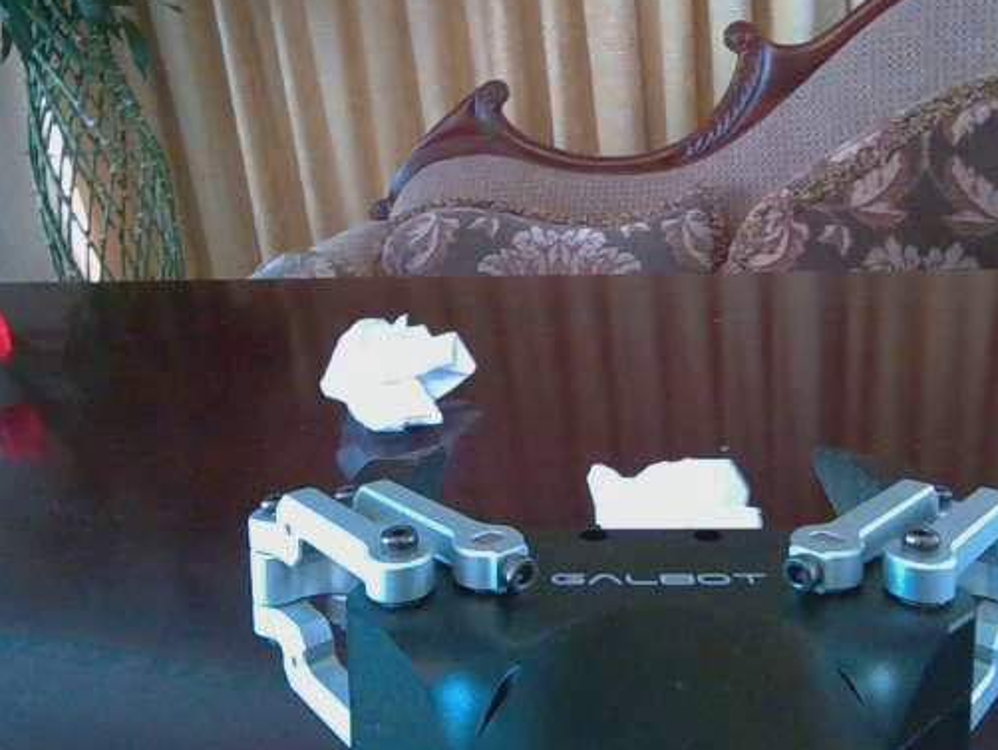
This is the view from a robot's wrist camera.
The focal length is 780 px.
Width across the crumpled white scrap, please. Reply in plain English.
=> Edge to edge, the crumpled white scrap spans 5.5 cm.
What's the camera's distance to the crumpled white scrap? Reply in plain English.
=> The distance between the camera and the crumpled white scrap comes out to 36.0 cm.
